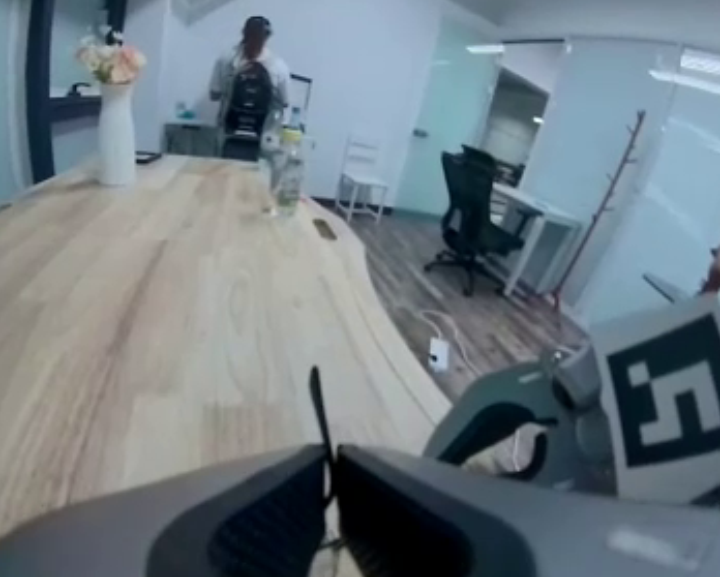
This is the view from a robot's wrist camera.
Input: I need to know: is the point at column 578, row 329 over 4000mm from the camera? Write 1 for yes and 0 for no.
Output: 0
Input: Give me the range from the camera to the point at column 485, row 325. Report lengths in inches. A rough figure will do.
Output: about 94in
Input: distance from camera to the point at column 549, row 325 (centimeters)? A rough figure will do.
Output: about 270cm
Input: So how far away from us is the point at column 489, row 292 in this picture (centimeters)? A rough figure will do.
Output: about 298cm
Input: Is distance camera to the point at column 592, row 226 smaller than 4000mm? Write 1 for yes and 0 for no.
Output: 1
